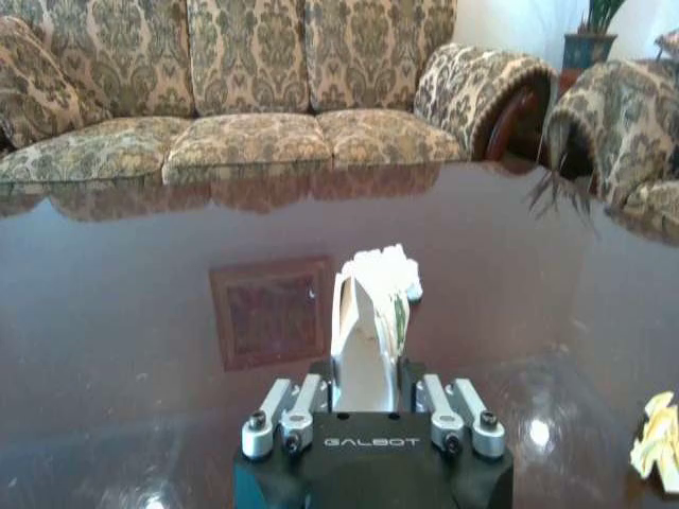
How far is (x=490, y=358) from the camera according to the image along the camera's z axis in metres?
0.385

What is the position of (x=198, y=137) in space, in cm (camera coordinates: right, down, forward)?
(-53.2, -34.4, 127.8)

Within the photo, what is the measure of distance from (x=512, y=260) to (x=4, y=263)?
80.6cm

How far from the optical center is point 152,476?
0.917ft

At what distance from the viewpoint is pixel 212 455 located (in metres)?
0.296

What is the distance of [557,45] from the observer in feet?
7.362

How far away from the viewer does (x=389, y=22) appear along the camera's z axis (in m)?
1.679

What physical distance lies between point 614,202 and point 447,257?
88.2 cm

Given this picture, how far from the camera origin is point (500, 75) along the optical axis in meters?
1.266

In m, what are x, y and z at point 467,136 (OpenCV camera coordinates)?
(0.475, -0.354, 1.307)

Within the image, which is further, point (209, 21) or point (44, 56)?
point (209, 21)

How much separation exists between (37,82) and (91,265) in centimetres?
110.2

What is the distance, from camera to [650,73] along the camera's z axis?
1090mm

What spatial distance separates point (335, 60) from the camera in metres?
1.669

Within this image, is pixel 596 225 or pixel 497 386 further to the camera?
pixel 596 225

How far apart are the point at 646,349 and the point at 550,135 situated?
1.062m

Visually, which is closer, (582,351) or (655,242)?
(582,351)
